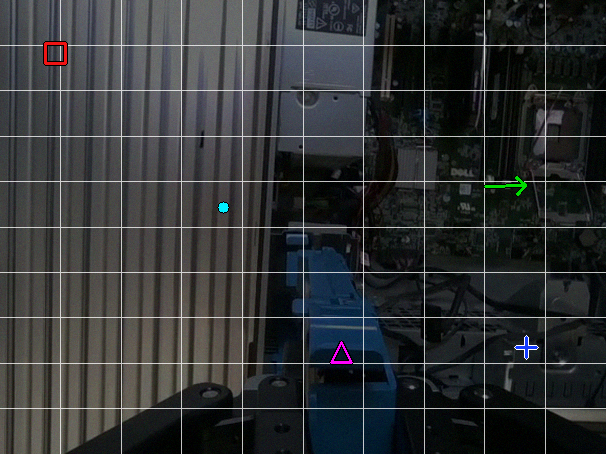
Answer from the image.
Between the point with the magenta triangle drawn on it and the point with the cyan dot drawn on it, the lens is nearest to the point with the magenta triangle drawn on it.
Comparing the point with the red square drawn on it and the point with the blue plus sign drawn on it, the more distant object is the point with the red square drawn on it.
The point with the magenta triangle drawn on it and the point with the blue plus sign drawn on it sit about 35.6 cm from each other.
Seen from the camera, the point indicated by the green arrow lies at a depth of 47.0 cm.
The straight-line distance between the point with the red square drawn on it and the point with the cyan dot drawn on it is 25.8 cm.
